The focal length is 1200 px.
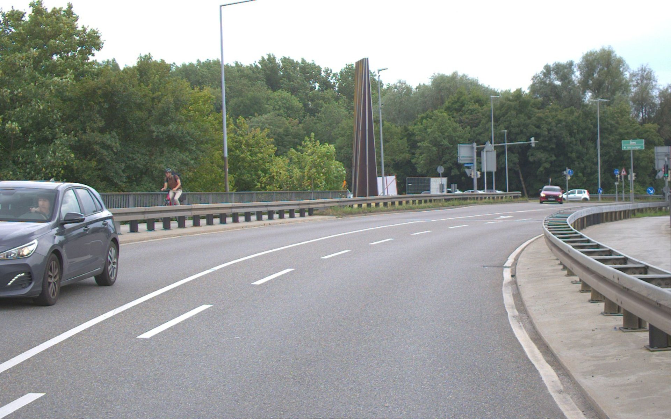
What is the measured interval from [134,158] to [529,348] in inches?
1439

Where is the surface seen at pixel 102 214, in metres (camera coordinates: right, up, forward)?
(-2.94, -0.12, 15.31)

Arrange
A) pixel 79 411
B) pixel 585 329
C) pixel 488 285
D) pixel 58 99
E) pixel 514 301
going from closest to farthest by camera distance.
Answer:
1. pixel 79 411
2. pixel 585 329
3. pixel 514 301
4. pixel 488 285
5. pixel 58 99

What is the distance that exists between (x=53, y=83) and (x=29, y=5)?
6.28 m

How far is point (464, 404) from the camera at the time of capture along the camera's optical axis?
8.27m

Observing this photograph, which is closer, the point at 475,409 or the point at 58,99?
the point at 475,409

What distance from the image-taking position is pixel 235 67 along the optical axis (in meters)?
47.8

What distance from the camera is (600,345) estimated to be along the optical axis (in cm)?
1060

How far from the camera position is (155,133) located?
48.7 m

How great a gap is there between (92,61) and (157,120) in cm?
424

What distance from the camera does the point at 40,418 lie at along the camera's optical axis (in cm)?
748

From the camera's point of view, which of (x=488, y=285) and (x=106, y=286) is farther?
(x=488, y=285)

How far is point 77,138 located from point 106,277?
2811 cm

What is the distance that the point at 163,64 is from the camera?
171 ft

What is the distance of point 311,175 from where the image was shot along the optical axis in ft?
201

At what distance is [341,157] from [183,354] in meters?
51.0

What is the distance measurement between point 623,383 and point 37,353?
4799 mm

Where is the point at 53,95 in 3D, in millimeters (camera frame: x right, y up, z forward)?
(-10462, 4082, 44792)

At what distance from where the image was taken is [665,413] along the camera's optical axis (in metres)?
7.48

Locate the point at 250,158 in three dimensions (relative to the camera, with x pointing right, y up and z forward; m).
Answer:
(-4.31, 2.41, 62.20)

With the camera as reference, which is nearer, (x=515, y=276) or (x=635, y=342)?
(x=635, y=342)

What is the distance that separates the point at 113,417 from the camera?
7552 millimetres

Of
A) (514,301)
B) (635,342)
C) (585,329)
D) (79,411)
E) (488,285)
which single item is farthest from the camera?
(488,285)
